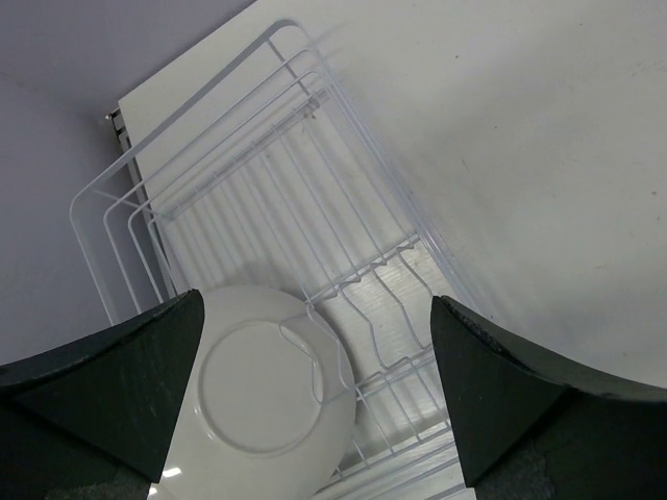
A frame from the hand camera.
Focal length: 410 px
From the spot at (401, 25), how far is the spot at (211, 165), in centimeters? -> 27.4cm
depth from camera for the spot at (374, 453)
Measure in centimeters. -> 41.0cm
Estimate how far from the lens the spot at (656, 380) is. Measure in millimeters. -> 339mm
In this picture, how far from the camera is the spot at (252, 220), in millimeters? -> 482mm
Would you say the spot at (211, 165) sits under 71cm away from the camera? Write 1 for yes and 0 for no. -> 1
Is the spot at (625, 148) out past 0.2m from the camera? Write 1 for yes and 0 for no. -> 1
